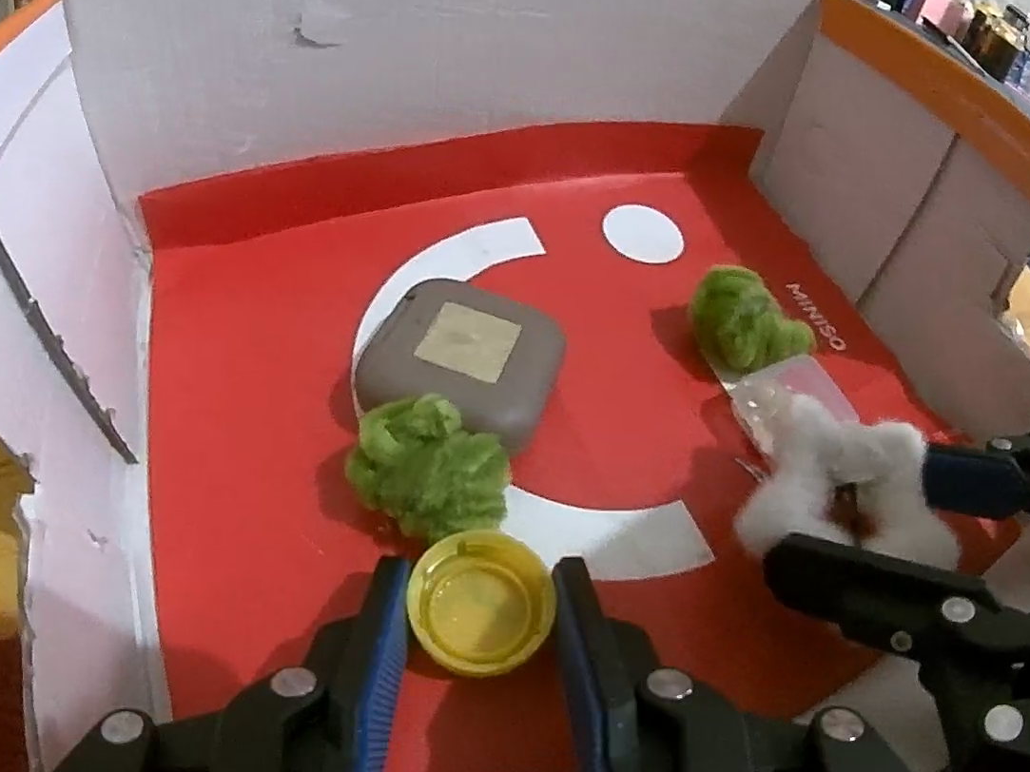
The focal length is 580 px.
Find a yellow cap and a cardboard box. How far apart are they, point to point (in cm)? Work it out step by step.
Yellow cap: at (480, 606), depth: about 11.8 cm
Cardboard box: at (385, 16), depth: about 14.5 cm
Difference in the image plane: about 16.6 cm
Depth difference = 14.5 - 11.8 = 2.7 cm
Distance = sqrt(difference in the image plane^2 + depth difference^2) = sqrt(16.6^2 + 2.7^2) = 16.8 cm
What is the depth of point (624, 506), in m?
0.145
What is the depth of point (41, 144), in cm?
9.7
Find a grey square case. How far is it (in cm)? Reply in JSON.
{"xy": [461, 363], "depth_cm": 14.2}
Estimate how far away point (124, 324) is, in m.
0.146
